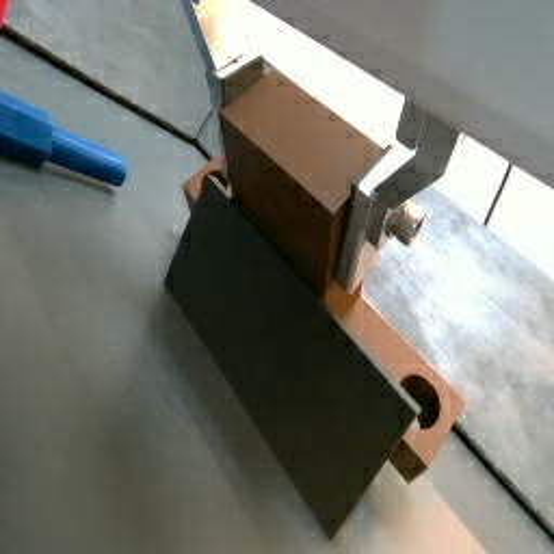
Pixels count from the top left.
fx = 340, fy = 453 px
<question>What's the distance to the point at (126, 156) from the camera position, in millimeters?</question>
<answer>It's about 279 mm away.</answer>
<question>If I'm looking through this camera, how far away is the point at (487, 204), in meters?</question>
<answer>0.488 m from the camera.</answer>
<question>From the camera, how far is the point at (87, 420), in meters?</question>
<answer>Close to 0.096 m.</answer>
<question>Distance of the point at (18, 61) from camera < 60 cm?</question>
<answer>Yep</answer>
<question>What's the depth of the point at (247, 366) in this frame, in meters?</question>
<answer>About 0.146 m from the camera.</answer>
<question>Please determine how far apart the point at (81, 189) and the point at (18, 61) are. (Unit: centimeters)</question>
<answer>Somewhere around 16.6 cm.</answer>
